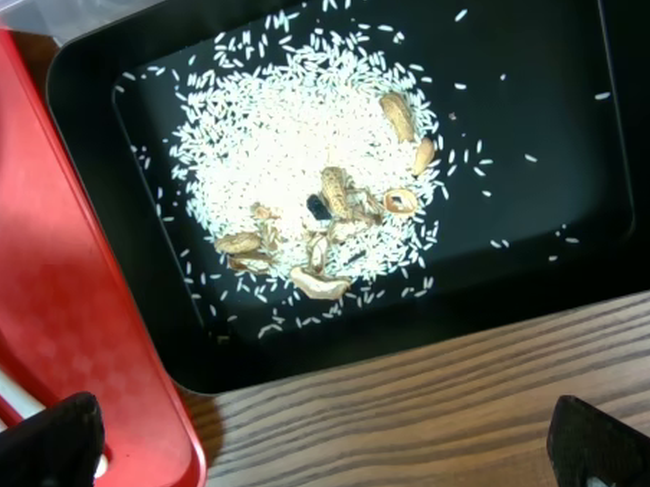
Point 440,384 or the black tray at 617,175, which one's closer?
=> black tray at 617,175
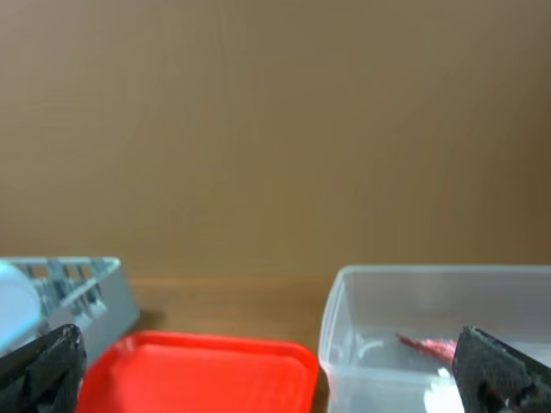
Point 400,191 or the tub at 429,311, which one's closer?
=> tub at 429,311
